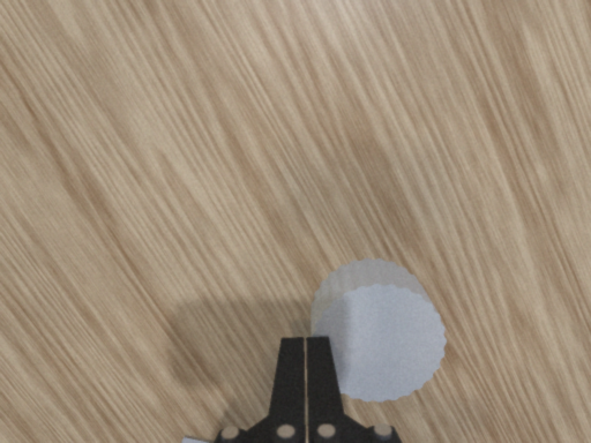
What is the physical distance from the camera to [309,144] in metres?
0.180

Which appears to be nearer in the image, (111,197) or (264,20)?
(264,20)

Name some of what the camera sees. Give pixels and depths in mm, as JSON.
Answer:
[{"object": "cap", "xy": [378, 329], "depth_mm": 172}]

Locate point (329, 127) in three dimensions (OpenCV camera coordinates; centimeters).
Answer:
(1.4, -3.8, 17.8)

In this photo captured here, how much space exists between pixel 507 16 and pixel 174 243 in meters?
0.160

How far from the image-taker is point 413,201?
0.609 feet

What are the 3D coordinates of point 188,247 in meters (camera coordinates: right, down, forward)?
(-0.047, 0.011, 0.194)

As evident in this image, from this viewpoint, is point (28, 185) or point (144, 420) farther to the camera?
point (144, 420)

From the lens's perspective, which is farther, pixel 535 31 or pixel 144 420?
pixel 144 420

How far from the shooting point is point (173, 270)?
19.7 centimetres

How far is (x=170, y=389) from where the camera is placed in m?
0.215

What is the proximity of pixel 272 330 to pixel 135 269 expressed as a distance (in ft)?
0.223

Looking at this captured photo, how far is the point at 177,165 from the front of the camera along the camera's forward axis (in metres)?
0.184

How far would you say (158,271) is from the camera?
0.197 meters

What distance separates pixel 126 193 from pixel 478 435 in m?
0.202

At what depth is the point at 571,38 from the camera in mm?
167

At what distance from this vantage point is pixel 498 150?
17.9 cm

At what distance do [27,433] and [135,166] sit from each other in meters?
0.153
